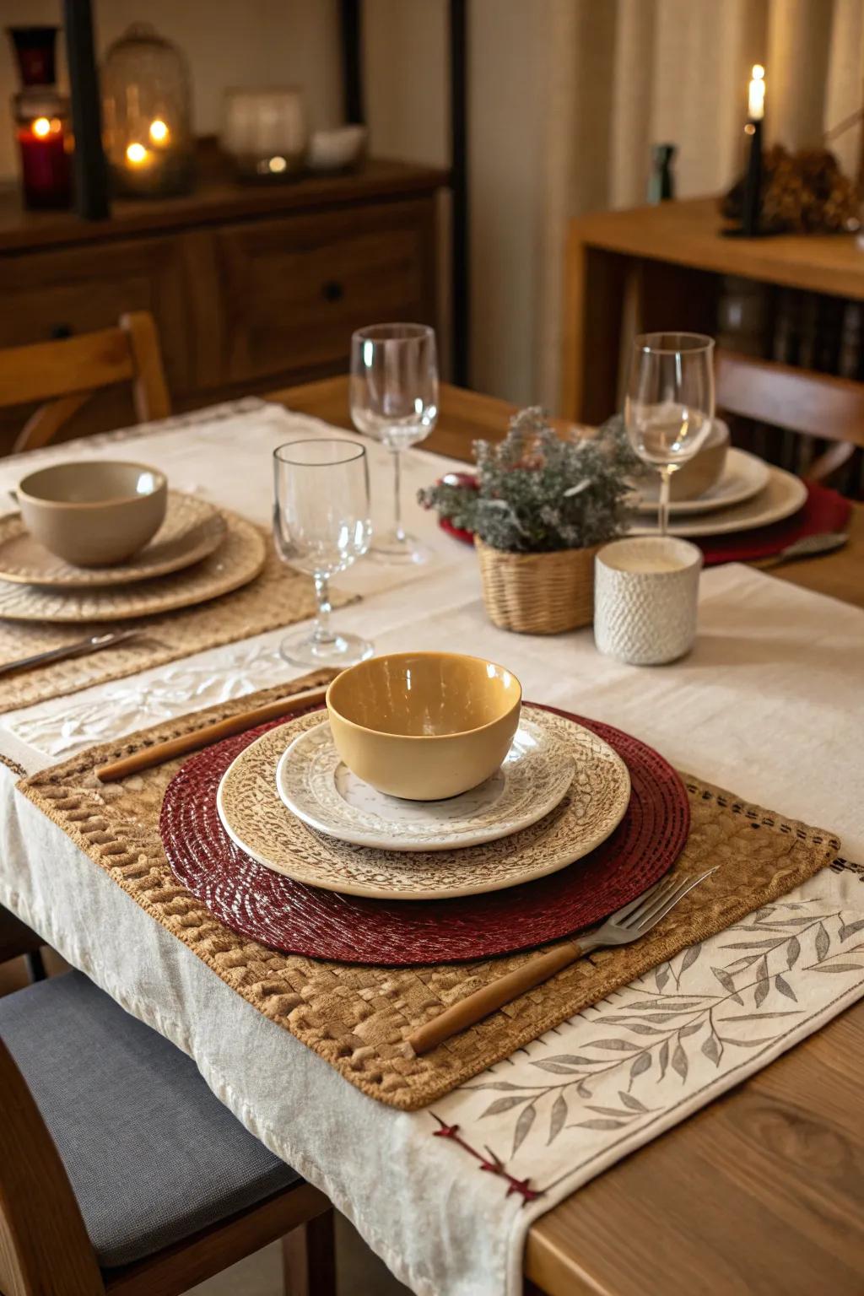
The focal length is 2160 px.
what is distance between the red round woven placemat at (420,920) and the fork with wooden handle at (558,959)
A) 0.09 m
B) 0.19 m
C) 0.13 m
A
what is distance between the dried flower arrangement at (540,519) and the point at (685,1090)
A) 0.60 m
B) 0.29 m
A
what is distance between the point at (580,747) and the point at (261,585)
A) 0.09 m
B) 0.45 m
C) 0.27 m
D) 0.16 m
B
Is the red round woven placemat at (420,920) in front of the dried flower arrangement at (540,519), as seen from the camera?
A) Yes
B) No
A
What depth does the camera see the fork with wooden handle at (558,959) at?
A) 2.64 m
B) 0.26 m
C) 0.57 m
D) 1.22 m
D
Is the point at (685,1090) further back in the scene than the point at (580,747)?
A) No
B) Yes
A
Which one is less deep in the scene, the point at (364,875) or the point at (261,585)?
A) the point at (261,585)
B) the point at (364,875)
B
